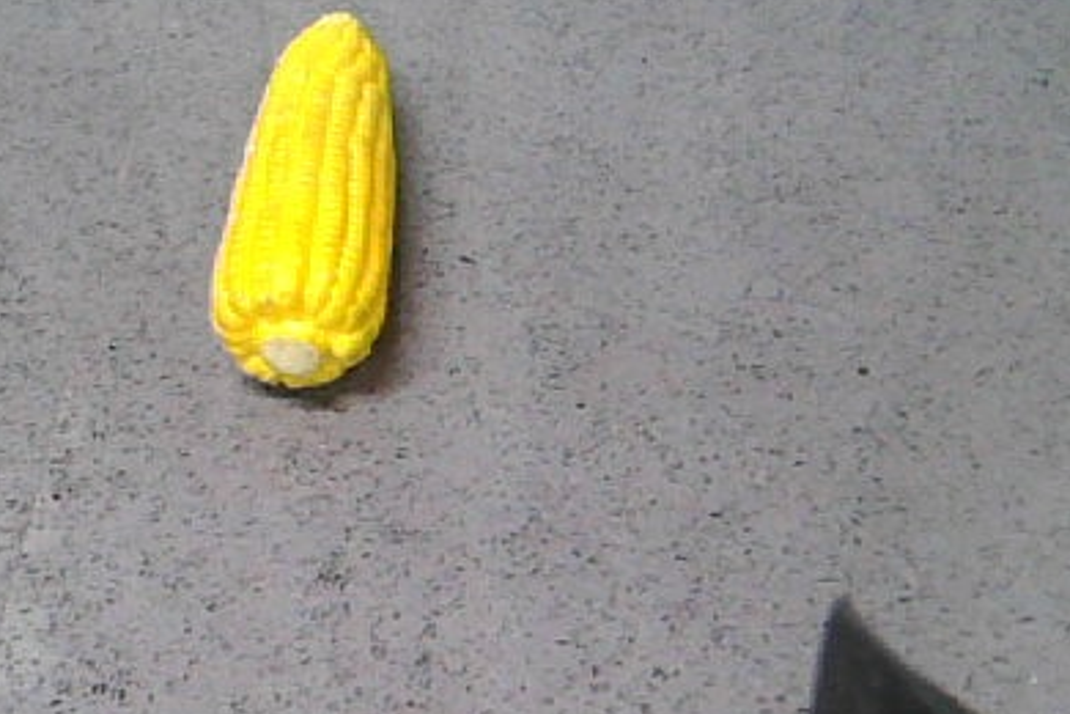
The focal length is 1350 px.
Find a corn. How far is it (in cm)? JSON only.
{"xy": [303, 265], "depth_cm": 37.9}
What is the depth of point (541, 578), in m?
0.350
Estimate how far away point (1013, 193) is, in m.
0.451
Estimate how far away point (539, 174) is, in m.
0.476
